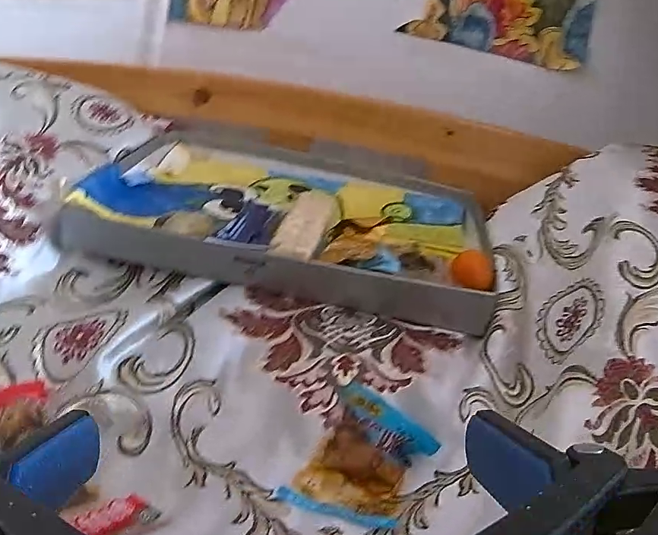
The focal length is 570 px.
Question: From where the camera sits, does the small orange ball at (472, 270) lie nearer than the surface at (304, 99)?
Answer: Yes.

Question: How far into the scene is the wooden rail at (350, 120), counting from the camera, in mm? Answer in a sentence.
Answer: The wooden rail at (350, 120) is at a depth of 625 mm.

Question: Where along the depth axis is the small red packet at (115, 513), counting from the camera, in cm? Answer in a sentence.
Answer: From where the picture was taken, the small red packet at (115, 513) is about 27.2 cm away.

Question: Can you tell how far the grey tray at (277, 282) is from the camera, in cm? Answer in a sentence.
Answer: The camera is separated from the grey tray at (277, 282) by 42.0 cm.

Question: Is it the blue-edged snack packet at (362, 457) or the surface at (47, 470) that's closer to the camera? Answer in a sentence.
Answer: Comparing how far the blue-edged snack packet at (362, 457) and the surface at (47, 470) are from the camera, the nearer is the surface at (47, 470).

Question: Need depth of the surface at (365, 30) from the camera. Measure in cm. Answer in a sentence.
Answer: The surface at (365, 30) is at a depth of 65.8 cm.

